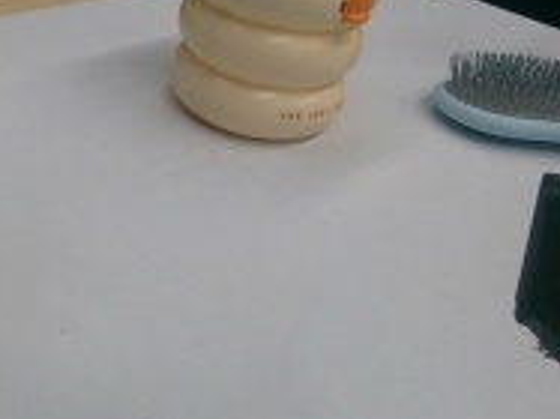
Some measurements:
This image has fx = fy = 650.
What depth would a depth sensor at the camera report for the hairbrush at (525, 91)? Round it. The camera is 46 cm from the hairbrush at (525, 91).
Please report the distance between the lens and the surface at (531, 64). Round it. Close to 50 cm.
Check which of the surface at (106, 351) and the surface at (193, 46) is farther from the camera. The surface at (193, 46) is farther.
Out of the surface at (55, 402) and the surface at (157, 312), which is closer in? That's the surface at (55, 402).
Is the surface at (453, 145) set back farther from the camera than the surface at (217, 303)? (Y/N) Y
